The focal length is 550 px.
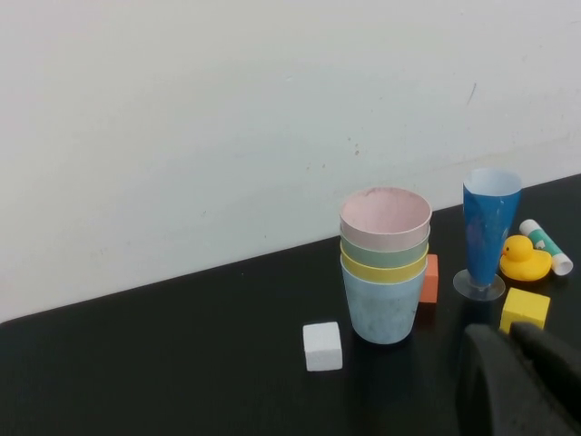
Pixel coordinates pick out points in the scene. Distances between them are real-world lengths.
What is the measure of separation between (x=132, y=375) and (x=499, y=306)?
384 millimetres

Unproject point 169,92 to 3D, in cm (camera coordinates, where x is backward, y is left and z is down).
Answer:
(-55.3, 12.3, -13.1)

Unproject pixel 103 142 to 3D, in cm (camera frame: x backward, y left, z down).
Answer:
(-55.9, 19.1, -8.2)

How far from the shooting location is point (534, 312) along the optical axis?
1.693ft

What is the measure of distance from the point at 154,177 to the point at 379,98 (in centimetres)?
26.8

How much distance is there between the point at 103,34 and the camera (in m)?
0.506

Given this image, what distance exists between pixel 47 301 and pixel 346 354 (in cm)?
34.9

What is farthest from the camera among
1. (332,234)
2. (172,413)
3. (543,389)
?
(332,234)

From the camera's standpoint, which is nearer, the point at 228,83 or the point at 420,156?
the point at 228,83

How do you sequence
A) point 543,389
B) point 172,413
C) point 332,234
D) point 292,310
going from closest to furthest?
point 543,389 < point 172,413 < point 292,310 < point 332,234

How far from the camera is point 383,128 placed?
656 mm

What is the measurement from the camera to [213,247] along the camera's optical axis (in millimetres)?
672

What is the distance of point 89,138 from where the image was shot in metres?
0.553

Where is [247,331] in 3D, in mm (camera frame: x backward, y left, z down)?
(-582, 48, 115)

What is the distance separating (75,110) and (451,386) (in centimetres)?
43.6

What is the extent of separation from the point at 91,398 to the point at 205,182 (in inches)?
9.82

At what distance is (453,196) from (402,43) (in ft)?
0.782

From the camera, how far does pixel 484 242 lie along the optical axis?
55.6cm

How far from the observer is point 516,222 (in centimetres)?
72.9

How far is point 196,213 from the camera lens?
2.092ft

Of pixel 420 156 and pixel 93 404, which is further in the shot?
pixel 420 156

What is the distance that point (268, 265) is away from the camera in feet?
2.239

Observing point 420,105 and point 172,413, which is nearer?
point 172,413
